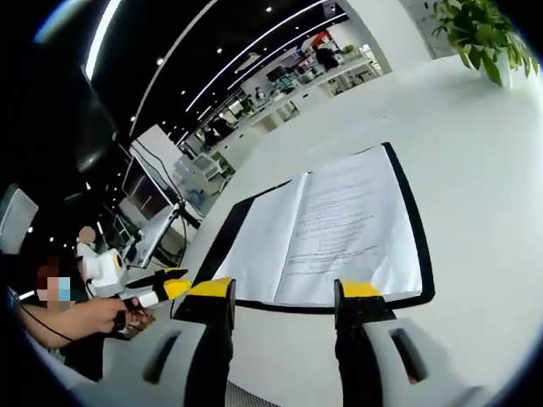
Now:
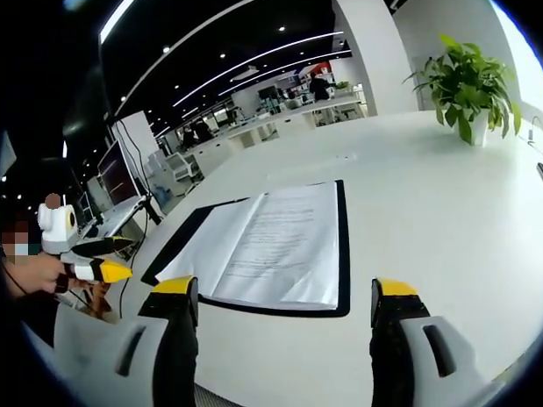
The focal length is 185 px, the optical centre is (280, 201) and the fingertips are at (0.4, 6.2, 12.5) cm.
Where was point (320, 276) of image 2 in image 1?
[399, 259]
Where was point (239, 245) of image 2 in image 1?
[295, 236]
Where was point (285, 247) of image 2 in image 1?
[349, 230]
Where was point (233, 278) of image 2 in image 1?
[297, 277]
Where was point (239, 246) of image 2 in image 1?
[295, 238]
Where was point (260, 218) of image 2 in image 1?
[310, 201]
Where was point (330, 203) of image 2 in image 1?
[386, 170]
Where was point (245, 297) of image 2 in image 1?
[316, 298]
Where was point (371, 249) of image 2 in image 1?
[444, 216]
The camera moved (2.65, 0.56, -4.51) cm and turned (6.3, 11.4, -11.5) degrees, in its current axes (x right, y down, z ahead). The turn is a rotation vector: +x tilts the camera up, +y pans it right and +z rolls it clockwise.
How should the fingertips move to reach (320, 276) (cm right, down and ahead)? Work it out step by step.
Match in image 1: (399, 259)
Lens distortion: too large to triangulate
Estimated depth: about 21.5 cm
Right of the camera: about 5.0 cm
Down from the camera: about 9.5 cm
Offset = (right, down, depth) - fingertips = (5.0, 9.5, 21.5) - (0.4, 6.2, 12.5) = (4.6, 3.3, 9.0) cm
Is that point where the fingertips would close? no
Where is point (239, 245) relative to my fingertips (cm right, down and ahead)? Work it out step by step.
Match in image 1: (295, 236)
Lens distortion: too large to triangulate
Estimated depth: about 33.6 cm
Right of the camera: about -7.6 cm
Down from the camera: about 8.3 cm
Offset = (right, down, depth) - fingertips = (-7.6, 8.3, 33.6) - (0.4, 6.2, 12.5) = (-8.0, 2.1, 21.1) cm
Is that point where the fingertips would close? no
